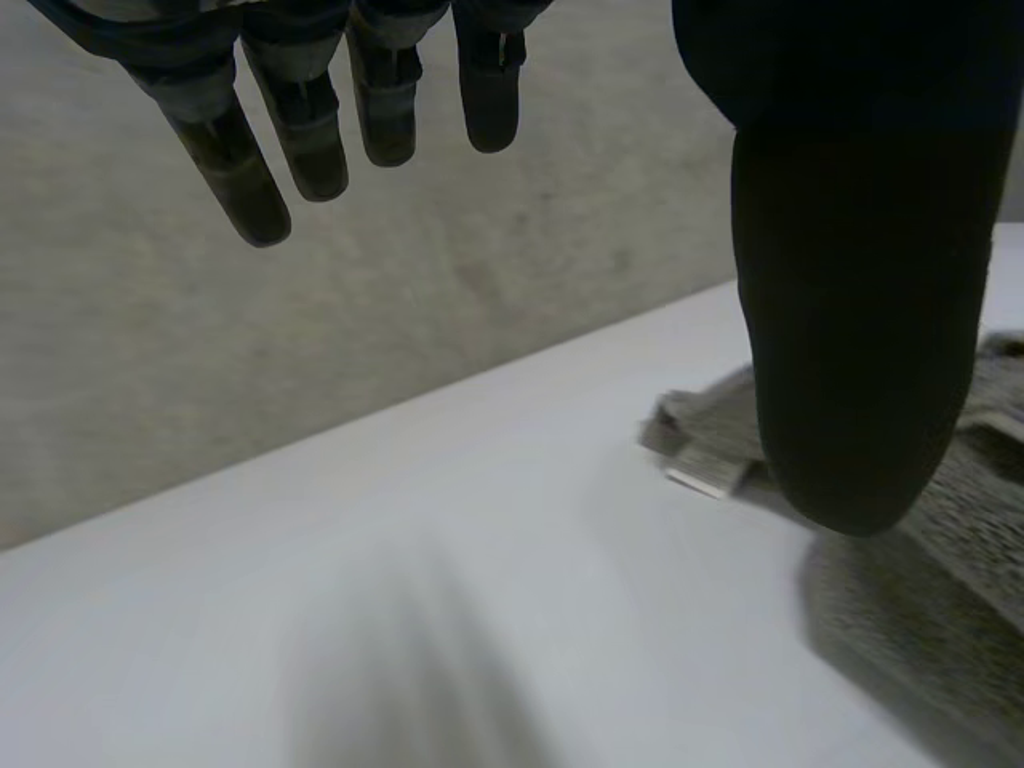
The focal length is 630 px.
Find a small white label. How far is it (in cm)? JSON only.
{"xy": [712, 472], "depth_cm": 41.1}
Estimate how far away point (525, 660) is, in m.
0.309
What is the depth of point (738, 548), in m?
0.348
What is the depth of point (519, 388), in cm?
64.9
